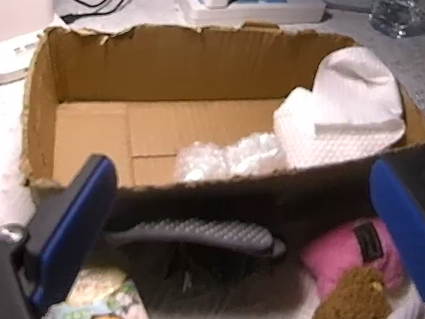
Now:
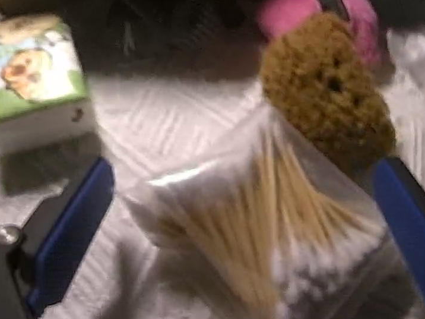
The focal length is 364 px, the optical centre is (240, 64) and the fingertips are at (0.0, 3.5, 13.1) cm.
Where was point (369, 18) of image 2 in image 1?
[398, 251]
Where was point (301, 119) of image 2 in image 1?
out of view
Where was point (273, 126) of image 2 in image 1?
out of view
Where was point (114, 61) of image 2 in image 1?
[174, 298]
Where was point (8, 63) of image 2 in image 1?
out of view
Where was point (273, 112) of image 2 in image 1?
out of view
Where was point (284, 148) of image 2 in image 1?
out of view
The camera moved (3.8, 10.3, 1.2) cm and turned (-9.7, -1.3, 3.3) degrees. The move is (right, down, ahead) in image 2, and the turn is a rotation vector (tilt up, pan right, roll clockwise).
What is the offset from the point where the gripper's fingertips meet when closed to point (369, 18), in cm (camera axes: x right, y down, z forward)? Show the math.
Same point in image 1: (398, 251)
Lens distortion: too large to triangulate
Depth ≈ 19.7 cm
Right of the camera ≈ 7.3 cm
Down from the camera ≈ -2.6 cm
Offset = (right, down, depth) - fingertips = (7.3, -2.6, 19.7) - (0.0, 3.5, 13.1) = (7.3, -6.1, 6.6) cm
Would the fingertips close on that exact spot? no
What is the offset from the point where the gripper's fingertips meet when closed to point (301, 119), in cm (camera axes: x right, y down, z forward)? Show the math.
Same point in image 1: out of view, so can't triangulate
Depth ≈ 13.7 cm
Right of the camera = (x - centre x) * depth / focal length = (301 - 240) * 13.7 / 364 = 2.3 cm
Down from the camera = (y - centre y) * depth / focal length = (119 - 64) * 13.7 / 364 = 2.1 cm
Offset = (right, down, depth) - fingertips = (2.3, 2.1, 13.7) - (0.0, 3.5, 13.1) = (2.3, -1.4, 0.6) cm
Would the fingertips close on that exact spot? maybe
